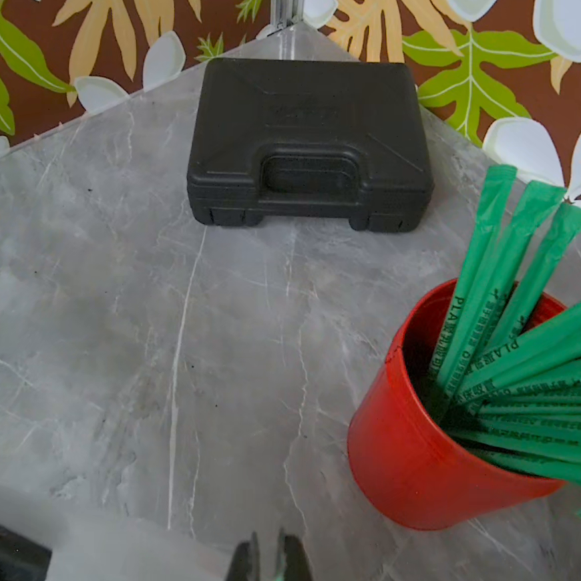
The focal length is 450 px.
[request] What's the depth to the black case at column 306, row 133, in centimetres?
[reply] roughly 43.9 cm
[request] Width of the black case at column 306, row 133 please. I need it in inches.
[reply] roughly 8.8 in
